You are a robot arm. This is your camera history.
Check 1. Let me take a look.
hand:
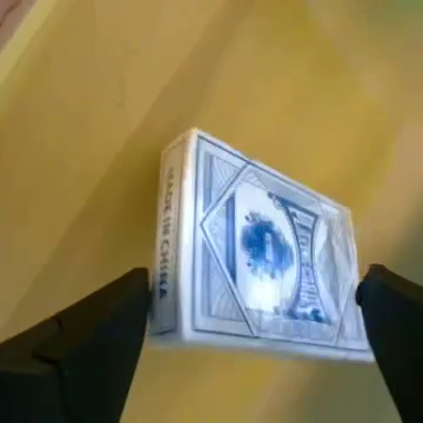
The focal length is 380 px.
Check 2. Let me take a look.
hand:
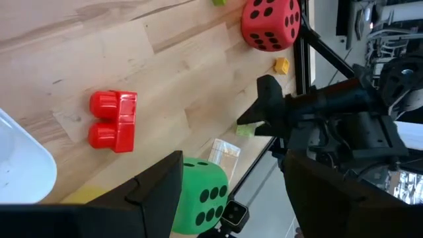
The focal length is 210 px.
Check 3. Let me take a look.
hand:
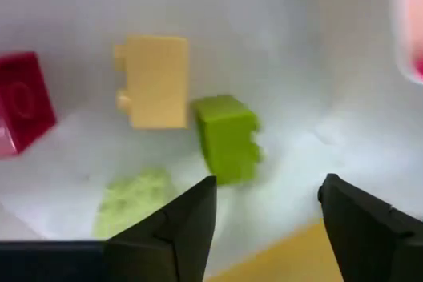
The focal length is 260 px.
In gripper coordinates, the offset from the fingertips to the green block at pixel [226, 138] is 18 mm left, 18 mm up and 8 mm forward.
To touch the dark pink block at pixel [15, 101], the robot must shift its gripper 92 mm left, 37 mm up and 6 mm back.
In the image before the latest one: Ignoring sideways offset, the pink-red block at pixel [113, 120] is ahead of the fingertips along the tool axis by 106 mm.
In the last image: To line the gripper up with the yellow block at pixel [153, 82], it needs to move 43 mm left.
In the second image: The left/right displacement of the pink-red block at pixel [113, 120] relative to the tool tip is 111 mm left.
